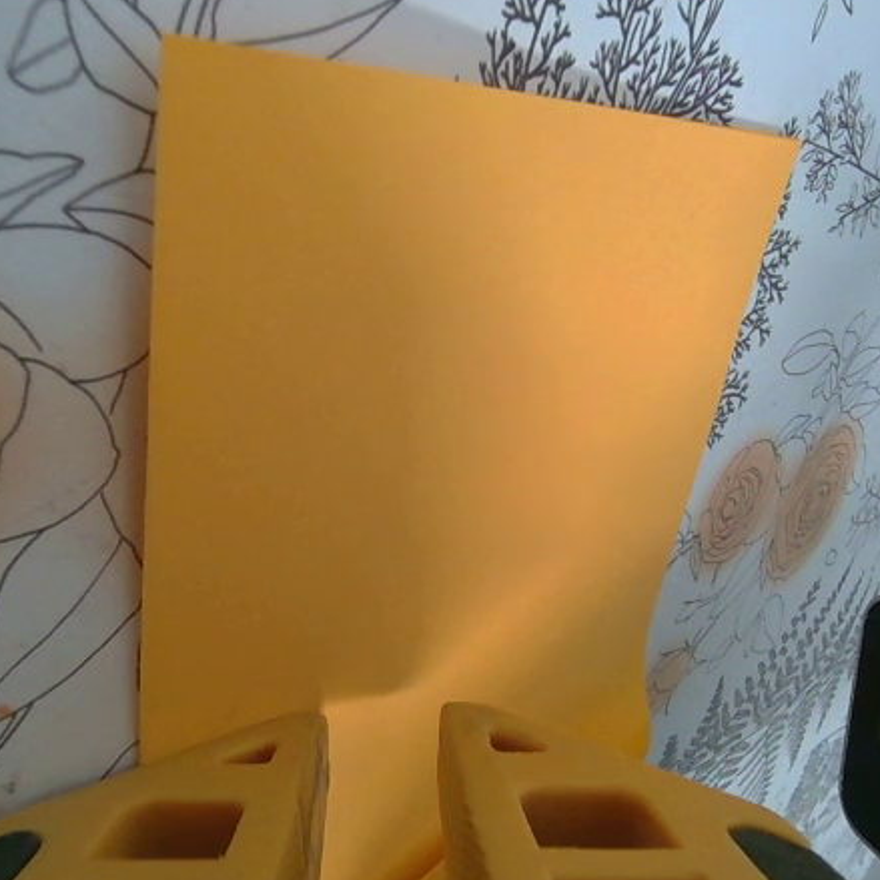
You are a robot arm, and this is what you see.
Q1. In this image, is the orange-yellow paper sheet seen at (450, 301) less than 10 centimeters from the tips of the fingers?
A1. Yes

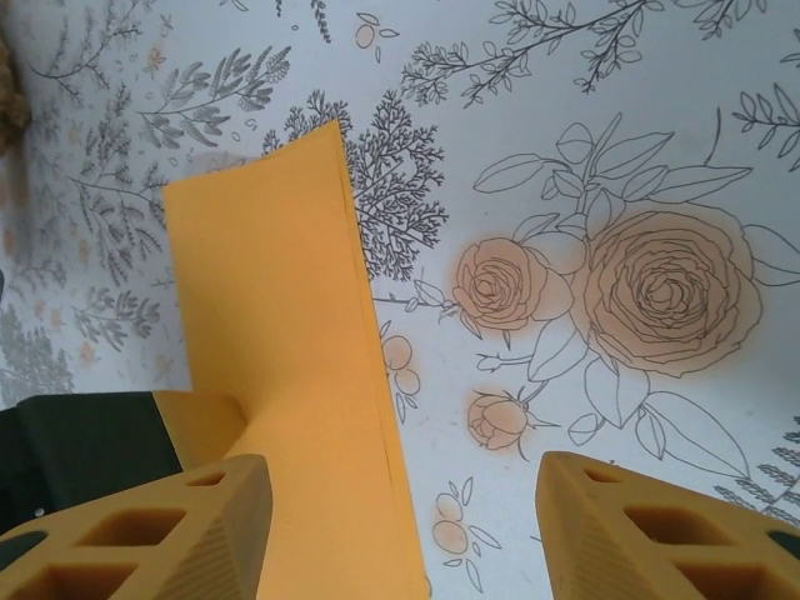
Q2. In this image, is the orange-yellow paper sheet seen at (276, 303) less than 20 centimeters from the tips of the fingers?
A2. Yes

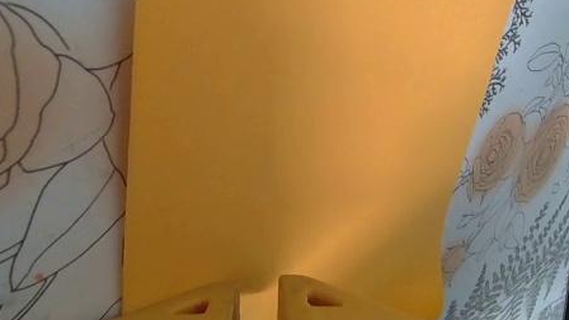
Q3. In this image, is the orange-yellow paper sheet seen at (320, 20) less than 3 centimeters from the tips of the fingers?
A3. No

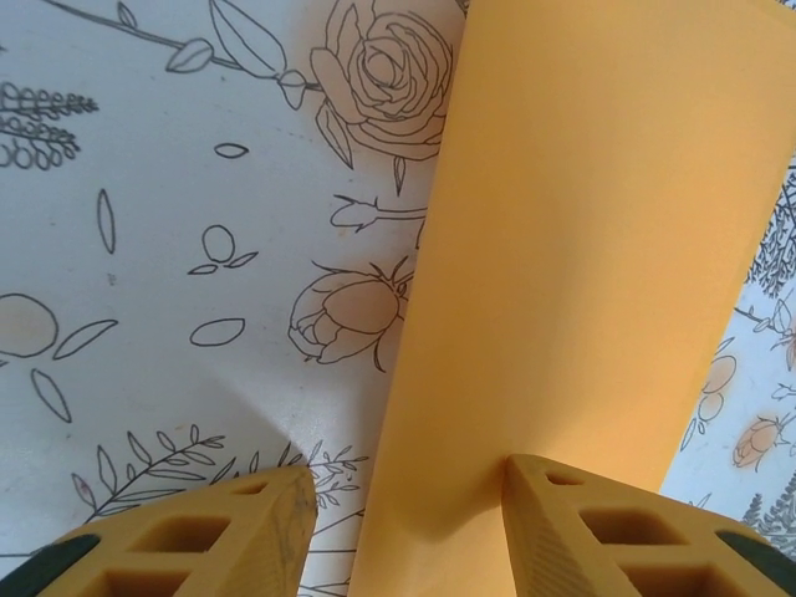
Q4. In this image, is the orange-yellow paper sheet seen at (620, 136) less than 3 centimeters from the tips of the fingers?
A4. No

